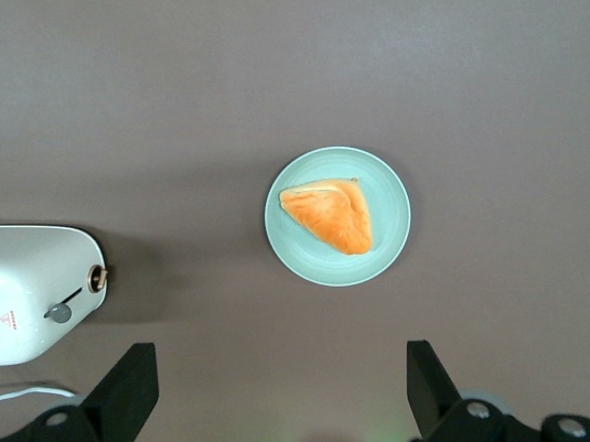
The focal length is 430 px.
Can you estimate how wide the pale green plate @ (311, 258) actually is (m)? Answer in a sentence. To fit around the pale green plate @ (311, 258), the fingers should spread 0.200 m.
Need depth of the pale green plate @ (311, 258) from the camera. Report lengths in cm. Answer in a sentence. Along the camera's viewing axis, the pale green plate @ (311, 258) is 61.0 cm out.
